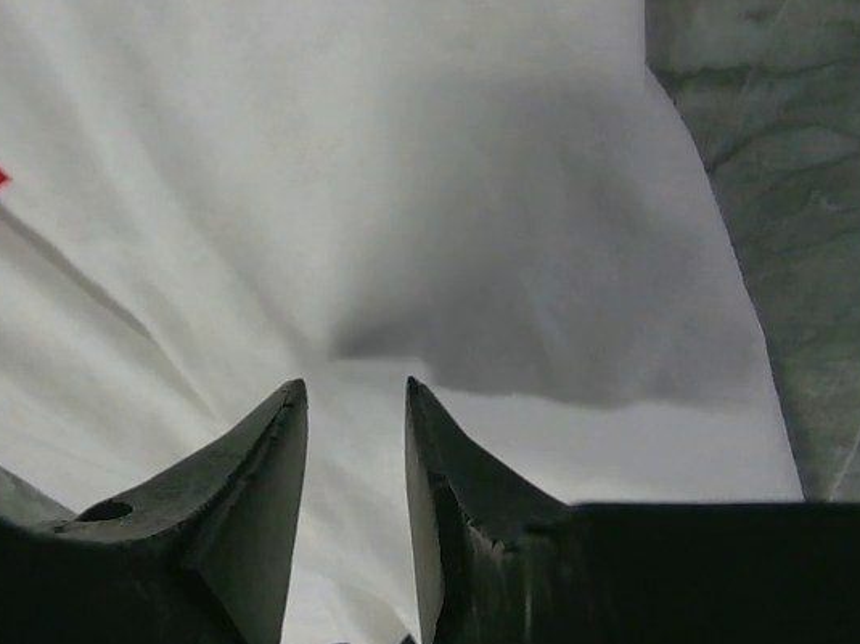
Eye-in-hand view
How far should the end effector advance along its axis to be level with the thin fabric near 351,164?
23 millimetres

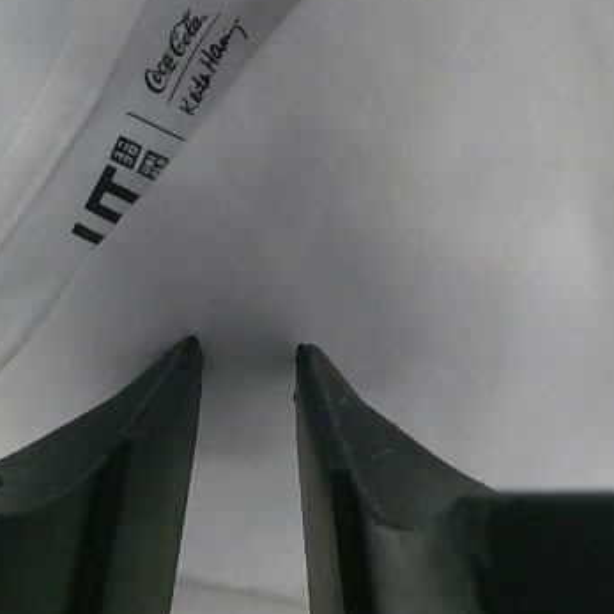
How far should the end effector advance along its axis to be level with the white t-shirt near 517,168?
30 millimetres

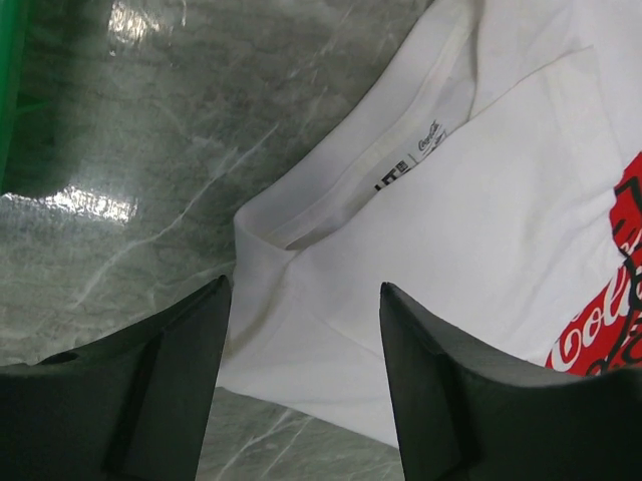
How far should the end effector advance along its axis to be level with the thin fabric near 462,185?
92 millimetres

